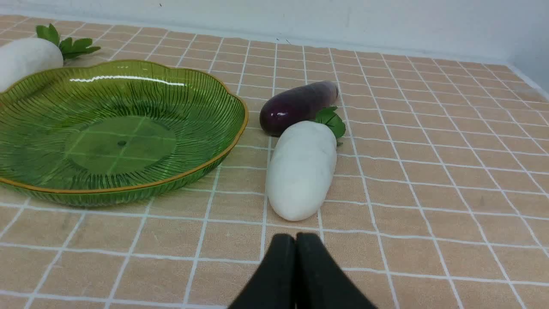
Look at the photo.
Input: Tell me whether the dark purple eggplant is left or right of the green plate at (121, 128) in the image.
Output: right
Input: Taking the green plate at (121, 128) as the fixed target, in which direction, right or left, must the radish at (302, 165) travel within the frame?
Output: left
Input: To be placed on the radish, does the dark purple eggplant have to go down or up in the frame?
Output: down
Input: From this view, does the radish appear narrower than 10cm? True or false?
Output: True.
